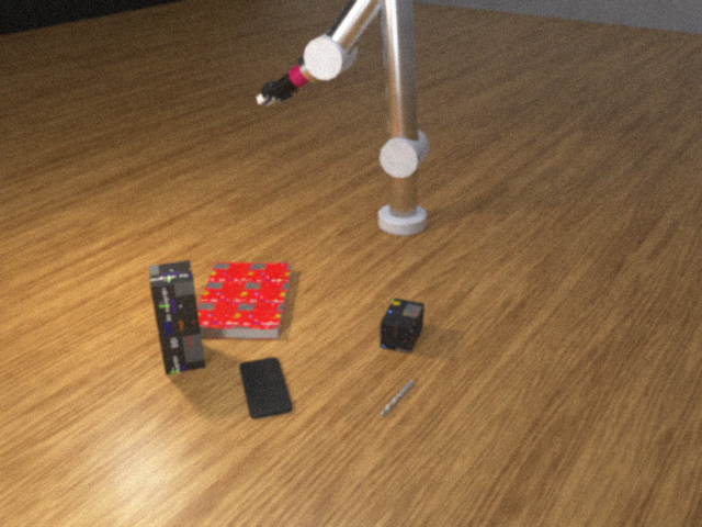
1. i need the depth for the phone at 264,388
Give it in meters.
1.17 meters
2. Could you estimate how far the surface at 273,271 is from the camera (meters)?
1.47 meters
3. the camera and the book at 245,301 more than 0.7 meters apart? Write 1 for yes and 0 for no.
1
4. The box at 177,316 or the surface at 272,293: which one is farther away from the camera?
the surface at 272,293
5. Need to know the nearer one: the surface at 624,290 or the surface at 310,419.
the surface at 310,419
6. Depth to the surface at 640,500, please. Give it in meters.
0.97 meters
